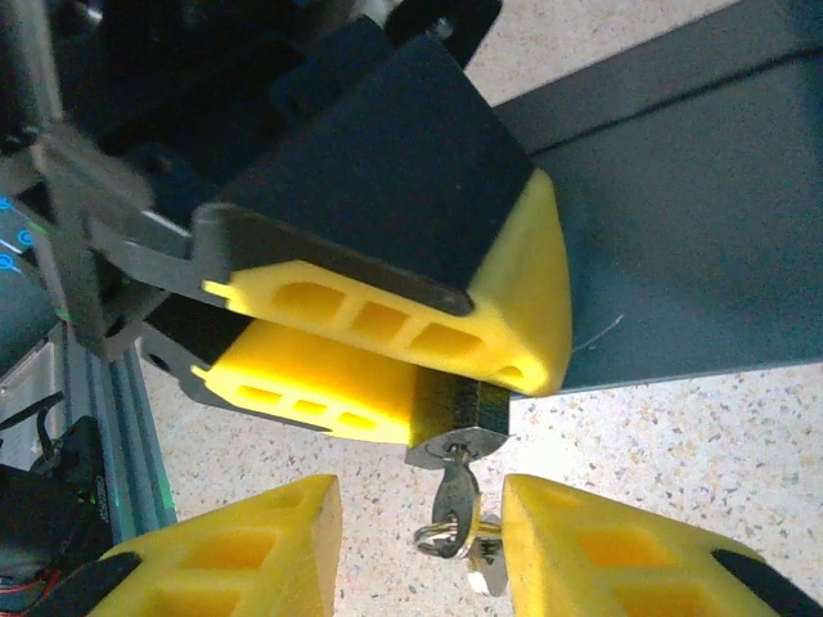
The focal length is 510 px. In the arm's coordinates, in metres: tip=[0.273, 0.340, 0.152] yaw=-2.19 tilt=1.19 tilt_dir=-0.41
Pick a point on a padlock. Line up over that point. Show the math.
Padlock: at (471, 409)
Spot straight below the gripper: (589, 608)
Gap right in the picture ≈ 0.012 m, after correcting for the viewing angle (in raw pixels, the point is left of the landing spot)
Gap up in the picture ≈ 0.014 m
Picture right, in the arm's axes = (cos(yaw), sin(yaw)) = (cos(-2.19), sin(-2.19)) = (-0.580, -0.814)
Picture up, in the arm's axes = (-sin(yaw), cos(yaw)) = (0.814, -0.580)
Move = gap right × picture right + gap up × picture up = 0.012 × (-0.580, -0.814) + 0.014 × (0.814, -0.580) = (0.004, -0.018) m
Target = tip + move = (0.273, 0.340) + (0.004, -0.018) = (0.277, 0.322) m
Length of the move = √(0.004² + (-0.018)²) = 0.018 m
Lined up to begin with (within 0.02 m)? 0.018 < 0.02, so yes
